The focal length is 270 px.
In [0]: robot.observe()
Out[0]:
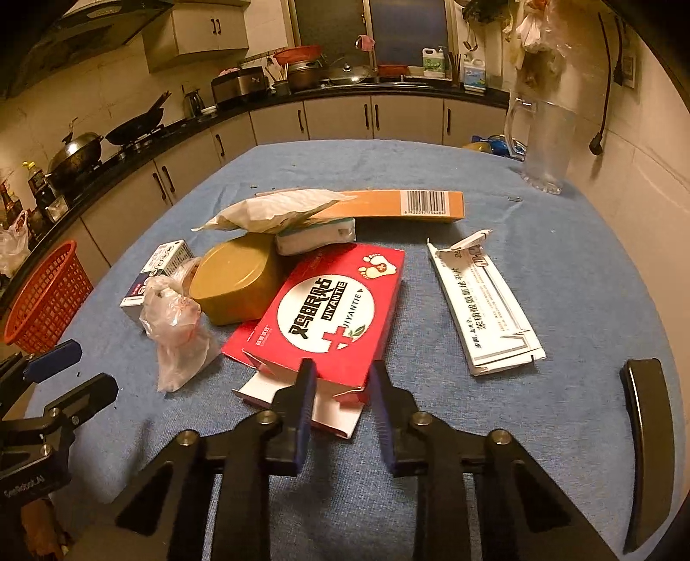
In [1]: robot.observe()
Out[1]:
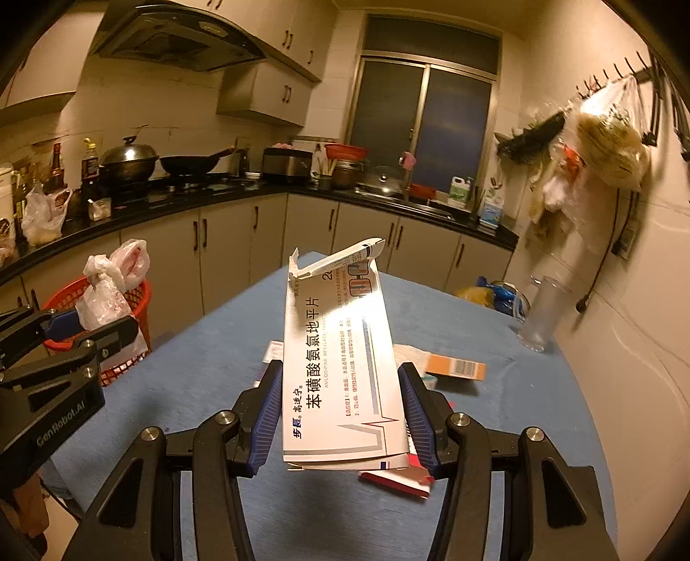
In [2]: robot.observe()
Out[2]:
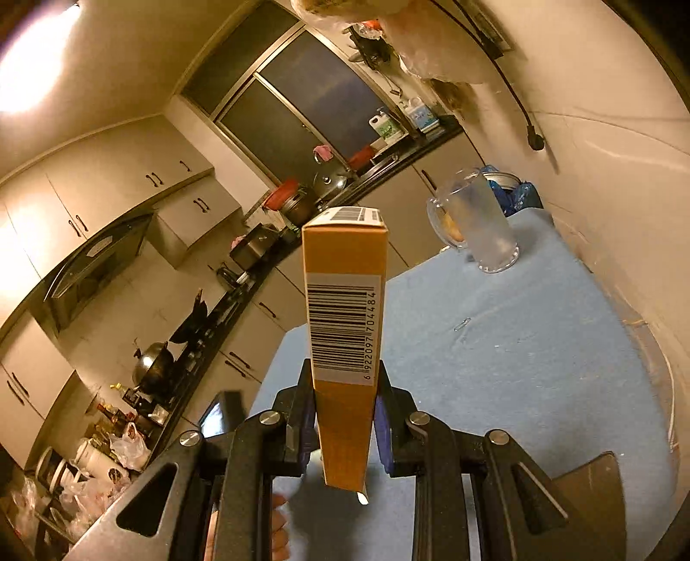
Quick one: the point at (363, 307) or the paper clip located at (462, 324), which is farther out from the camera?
the paper clip located at (462, 324)
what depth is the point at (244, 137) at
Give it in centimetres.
around 179.1 cm
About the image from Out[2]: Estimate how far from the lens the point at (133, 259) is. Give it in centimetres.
around 141.5 cm
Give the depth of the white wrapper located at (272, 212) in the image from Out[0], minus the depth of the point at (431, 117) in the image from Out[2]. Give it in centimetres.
-112.3 cm
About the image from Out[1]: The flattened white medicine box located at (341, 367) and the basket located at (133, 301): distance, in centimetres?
around 42.2 cm
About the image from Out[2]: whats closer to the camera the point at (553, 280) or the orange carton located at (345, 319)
the orange carton located at (345, 319)
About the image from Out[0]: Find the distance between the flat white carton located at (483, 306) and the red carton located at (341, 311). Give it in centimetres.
around 9.5 cm
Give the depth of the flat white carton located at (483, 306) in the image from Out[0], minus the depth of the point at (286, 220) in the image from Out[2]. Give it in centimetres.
-155.7 cm
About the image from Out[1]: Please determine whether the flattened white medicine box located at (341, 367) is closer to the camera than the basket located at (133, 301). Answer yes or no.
yes
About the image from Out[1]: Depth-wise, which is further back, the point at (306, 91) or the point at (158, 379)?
the point at (306, 91)
